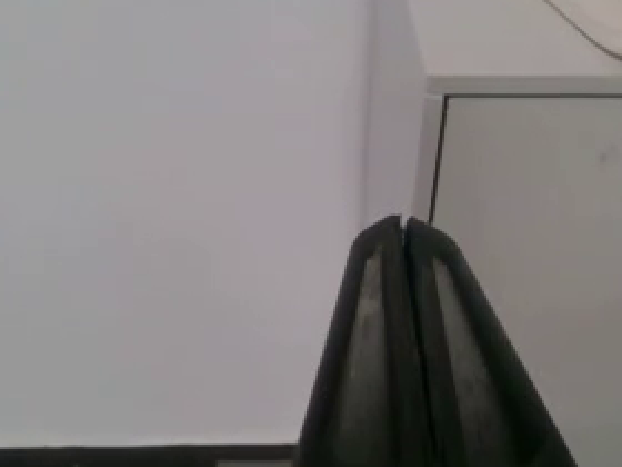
* **lens-to-surface at (x=185, y=183) distance:** 0.597 m
* **the surface at (x=480, y=243) observed depth:** 0.334 m
* **est. distance the surface at (x=227, y=459) to the surface at (x=89, y=428):** 0.155 m
* **depth to the surface at (x=585, y=34):** 0.306 m
* **the surface at (x=132, y=205) vs the surface at (x=89, y=428) closest:** The surface at (x=132, y=205)
* **the surface at (x=289, y=199) distance from lens:** 0.605 m
